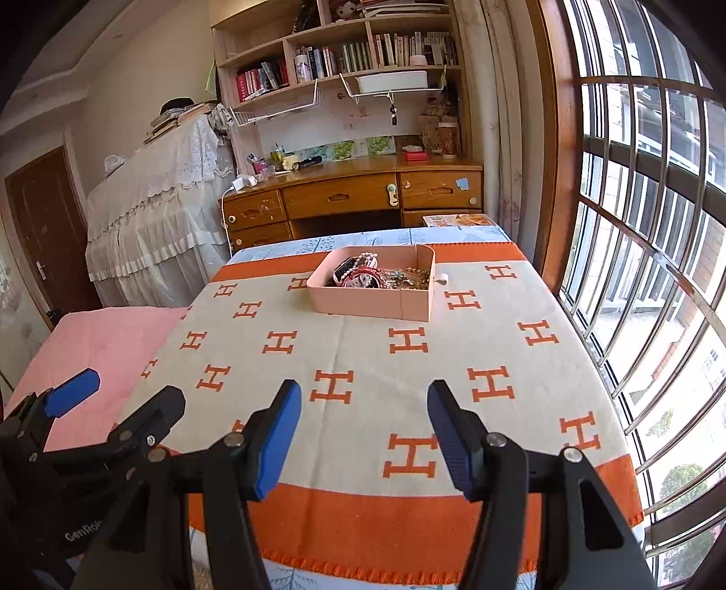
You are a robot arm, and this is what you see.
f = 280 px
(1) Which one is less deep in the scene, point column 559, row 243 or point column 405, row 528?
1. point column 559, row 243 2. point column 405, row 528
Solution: 2
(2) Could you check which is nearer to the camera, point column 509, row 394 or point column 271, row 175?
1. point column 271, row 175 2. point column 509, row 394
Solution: 2
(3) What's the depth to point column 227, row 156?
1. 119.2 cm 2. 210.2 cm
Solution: 1
